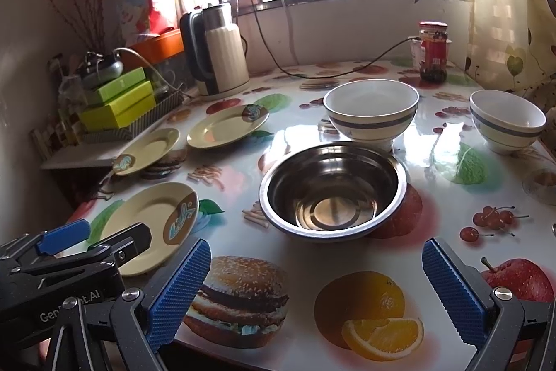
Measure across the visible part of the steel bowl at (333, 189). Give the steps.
Actual size ~ 12.6 cm
Endpoints: (258, 193), (406, 187)
Size in the image = sqrt((406 - 258)**2 + (193 - 187)**2) = 148 px
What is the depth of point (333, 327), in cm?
14.8
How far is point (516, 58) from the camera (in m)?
0.425
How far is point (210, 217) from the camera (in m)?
0.256
